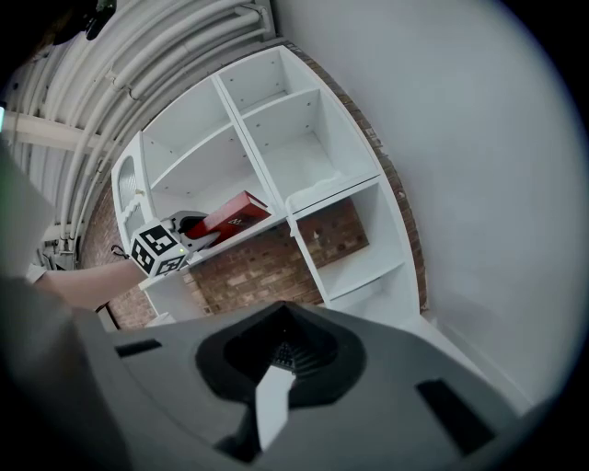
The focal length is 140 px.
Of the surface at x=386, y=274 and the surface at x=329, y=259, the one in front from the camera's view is the surface at x=386, y=274.
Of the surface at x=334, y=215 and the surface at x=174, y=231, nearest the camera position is the surface at x=174, y=231.
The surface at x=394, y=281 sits 17.1 inches from the camera.
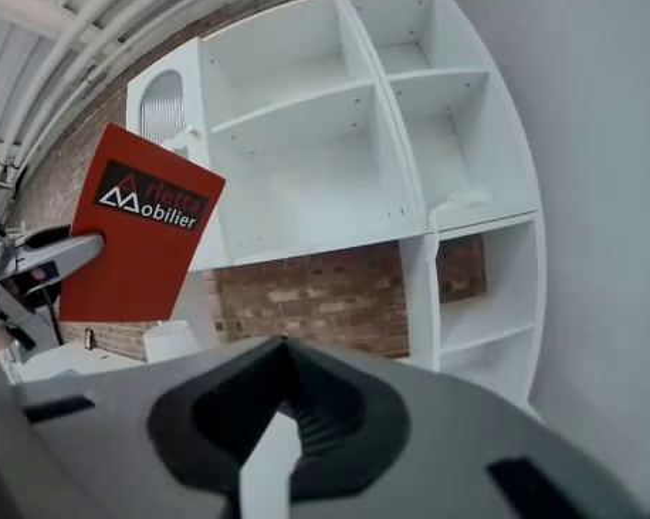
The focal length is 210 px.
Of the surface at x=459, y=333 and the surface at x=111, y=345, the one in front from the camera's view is the surface at x=459, y=333.
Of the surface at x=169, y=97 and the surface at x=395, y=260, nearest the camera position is the surface at x=169, y=97.
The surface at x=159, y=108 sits 15.2 inches from the camera.
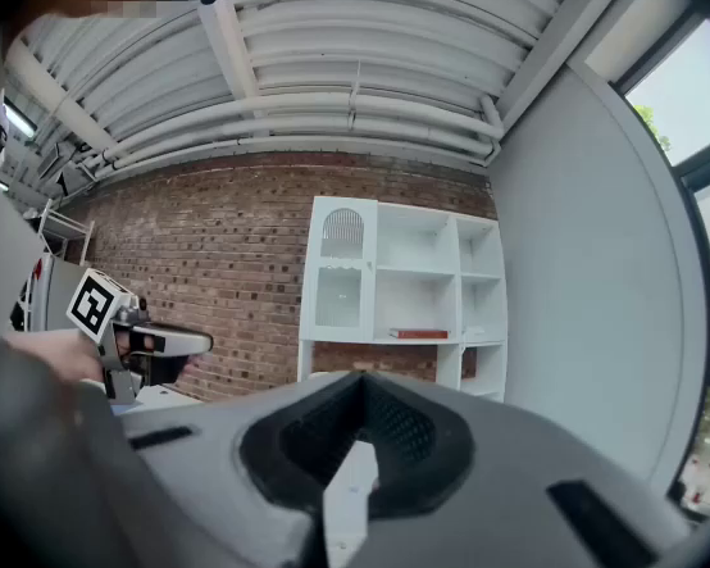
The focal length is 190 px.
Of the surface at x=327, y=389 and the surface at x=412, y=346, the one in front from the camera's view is the surface at x=327, y=389.
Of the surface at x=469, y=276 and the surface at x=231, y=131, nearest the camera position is the surface at x=469, y=276.
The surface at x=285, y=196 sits 47.2 inches from the camera.
